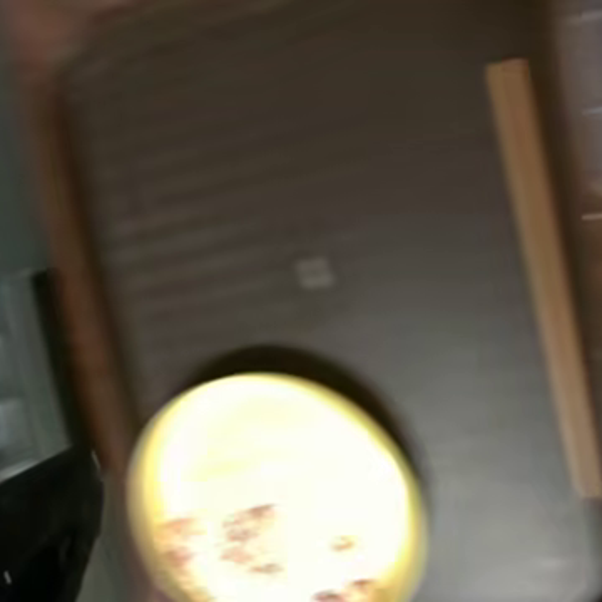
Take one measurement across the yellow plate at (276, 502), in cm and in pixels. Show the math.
Real span ≈ 19.0 cm
Edges: (129, 487), (417, 487)
Span in the image = 417 − 129 = 288 px
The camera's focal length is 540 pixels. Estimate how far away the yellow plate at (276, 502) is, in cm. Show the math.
Depth = focal length × real span / span in the image = 540 × 19.0 / 288 = 35.6 cm
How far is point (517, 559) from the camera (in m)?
0.320
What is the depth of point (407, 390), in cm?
32.1
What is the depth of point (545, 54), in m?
0.276
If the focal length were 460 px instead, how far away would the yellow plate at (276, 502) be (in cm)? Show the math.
Depth = focal length × real span / span in the image = 460 × 19.0 / 288 = 30.3 cm
